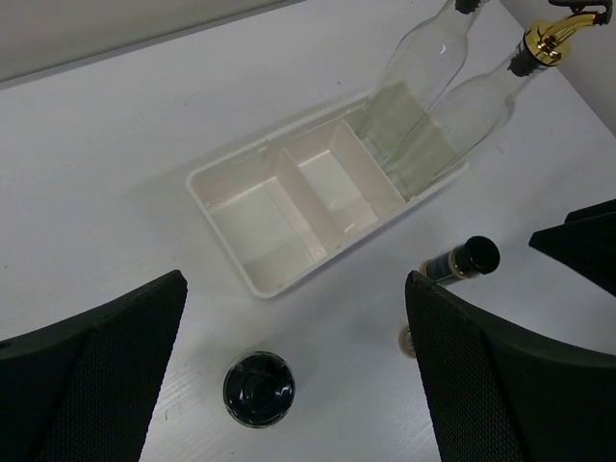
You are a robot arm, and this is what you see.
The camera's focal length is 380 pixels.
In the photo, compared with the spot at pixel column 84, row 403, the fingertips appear higher.
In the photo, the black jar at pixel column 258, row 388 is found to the left of the gripper.
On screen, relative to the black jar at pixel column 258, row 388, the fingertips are higher.
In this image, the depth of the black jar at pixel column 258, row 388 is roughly 28.5 cm.
